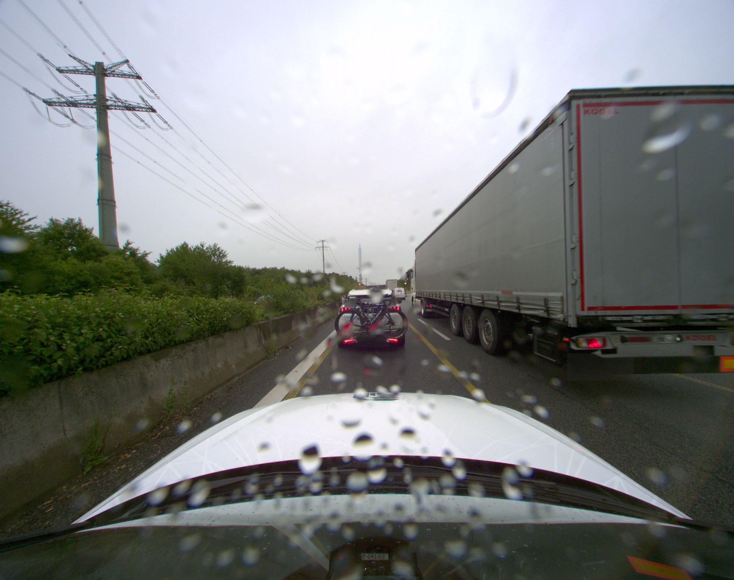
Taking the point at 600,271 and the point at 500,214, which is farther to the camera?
the point at 500,214

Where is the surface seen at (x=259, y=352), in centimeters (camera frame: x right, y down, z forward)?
(-244, 138, 597)

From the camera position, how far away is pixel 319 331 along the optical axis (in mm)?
10378

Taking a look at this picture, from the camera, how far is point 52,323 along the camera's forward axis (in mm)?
2333

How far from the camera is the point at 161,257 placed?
4011 cm

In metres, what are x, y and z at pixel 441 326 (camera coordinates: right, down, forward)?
(2.79, 1.51, 10.96)

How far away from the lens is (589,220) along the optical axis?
10.6 ft

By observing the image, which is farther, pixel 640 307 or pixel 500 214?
pixel 500 214

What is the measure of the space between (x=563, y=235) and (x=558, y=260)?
33 centimetres

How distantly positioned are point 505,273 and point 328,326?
7.88 m

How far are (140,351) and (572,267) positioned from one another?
5.30 metres

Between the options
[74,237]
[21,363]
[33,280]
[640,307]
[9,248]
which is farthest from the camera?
[74,237]

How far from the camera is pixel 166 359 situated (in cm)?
354

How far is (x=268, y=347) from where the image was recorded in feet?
21.3

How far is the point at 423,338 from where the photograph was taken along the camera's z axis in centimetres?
850

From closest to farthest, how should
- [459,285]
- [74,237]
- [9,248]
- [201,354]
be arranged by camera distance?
[201,354]
[459,285]
[9,248]
[74,237]

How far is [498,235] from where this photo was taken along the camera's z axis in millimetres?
5492

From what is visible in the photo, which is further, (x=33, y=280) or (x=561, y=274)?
(x=33, y=280)

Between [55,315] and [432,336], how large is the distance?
26.2 feet

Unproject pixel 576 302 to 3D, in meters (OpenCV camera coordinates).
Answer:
(2.49, 0.16, 3.36)

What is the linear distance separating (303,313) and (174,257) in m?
43.0

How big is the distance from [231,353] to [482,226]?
19.5 ft

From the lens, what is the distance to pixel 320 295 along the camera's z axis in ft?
55.7
